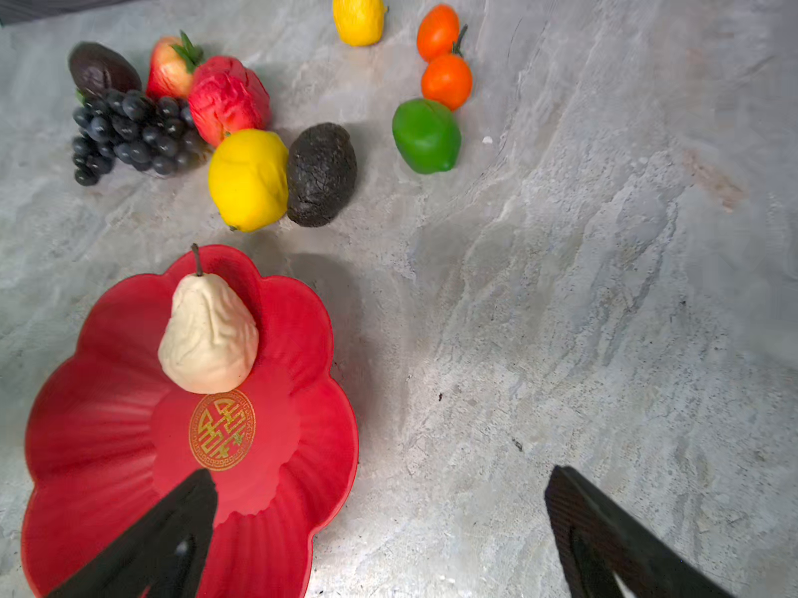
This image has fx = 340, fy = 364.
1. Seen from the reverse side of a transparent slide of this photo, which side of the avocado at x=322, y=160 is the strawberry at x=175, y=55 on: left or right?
right
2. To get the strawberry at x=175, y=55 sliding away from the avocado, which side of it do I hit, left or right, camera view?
right
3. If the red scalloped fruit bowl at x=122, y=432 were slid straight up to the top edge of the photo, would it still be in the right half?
no
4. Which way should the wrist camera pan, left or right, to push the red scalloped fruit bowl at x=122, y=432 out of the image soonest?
right
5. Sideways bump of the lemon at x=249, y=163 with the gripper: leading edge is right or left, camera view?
left
